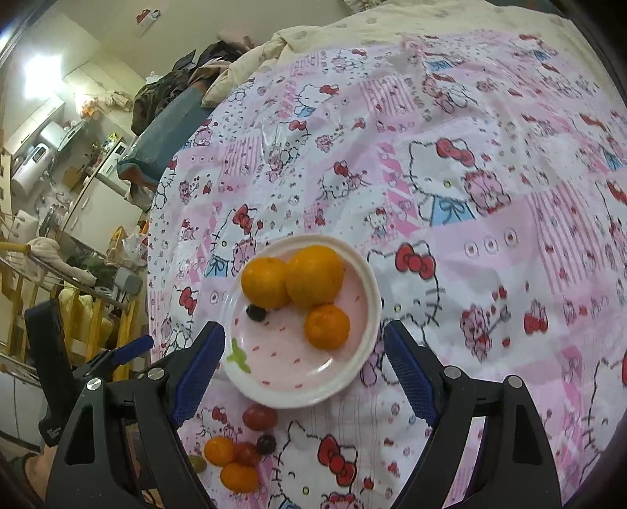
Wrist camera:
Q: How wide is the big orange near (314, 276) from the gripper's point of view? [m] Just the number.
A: 0.060
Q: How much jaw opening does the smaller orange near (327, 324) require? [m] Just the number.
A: 0.044
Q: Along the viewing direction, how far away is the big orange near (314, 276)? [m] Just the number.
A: 0.227
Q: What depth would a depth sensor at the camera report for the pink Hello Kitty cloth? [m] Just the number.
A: 0.218
